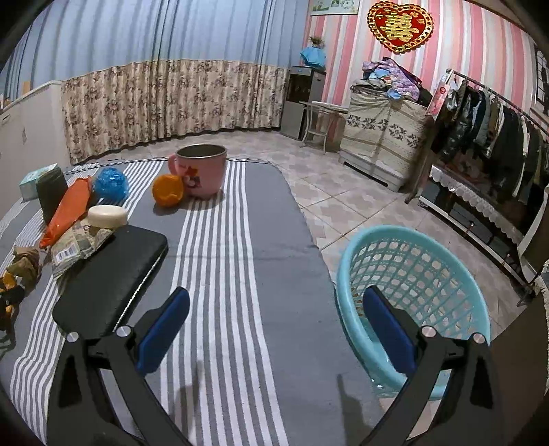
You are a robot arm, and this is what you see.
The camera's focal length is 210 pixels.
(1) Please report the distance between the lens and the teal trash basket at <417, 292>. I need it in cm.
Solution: 30 cm.
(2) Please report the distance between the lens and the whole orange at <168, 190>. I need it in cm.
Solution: 26 cm.
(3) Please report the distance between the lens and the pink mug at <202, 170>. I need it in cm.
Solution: 27 cm.
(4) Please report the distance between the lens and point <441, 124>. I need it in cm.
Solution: 130 cm.
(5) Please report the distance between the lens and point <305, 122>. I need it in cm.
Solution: 250 cm.
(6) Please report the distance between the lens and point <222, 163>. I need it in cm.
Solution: 29 cm.
